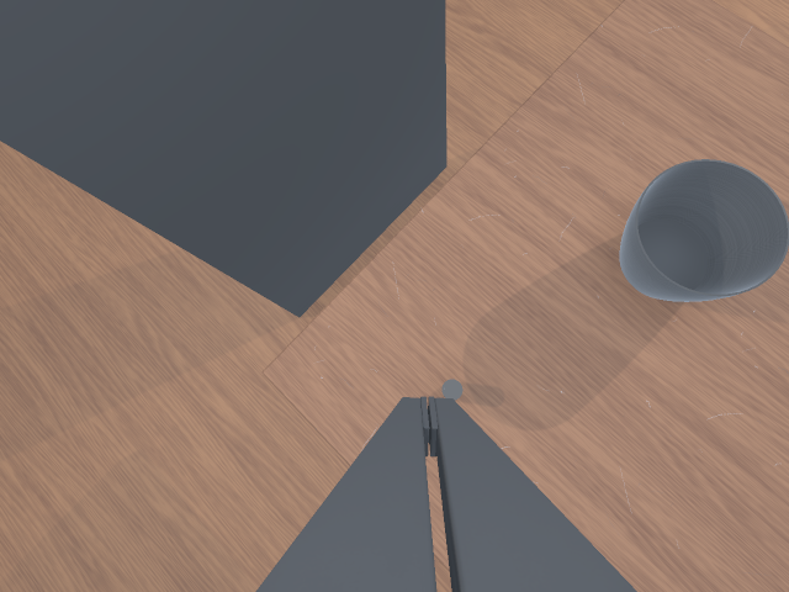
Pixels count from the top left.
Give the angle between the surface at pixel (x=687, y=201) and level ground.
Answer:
77 degrees.
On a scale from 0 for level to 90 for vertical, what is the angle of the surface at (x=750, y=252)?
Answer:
80 degrees.
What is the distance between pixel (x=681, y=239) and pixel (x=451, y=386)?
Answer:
24.9 centimeters.
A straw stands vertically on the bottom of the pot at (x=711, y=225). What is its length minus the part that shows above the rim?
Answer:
8.4 centimeters.
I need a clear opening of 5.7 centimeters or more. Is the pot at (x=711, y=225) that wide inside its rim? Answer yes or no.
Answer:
Yes.
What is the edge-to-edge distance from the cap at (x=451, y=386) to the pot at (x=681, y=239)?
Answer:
16.8 centimeters.
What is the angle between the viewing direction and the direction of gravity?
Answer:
14 degrees.
